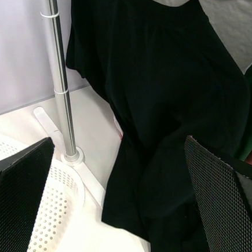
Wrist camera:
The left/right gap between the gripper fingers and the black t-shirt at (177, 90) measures 3.1 inches right.
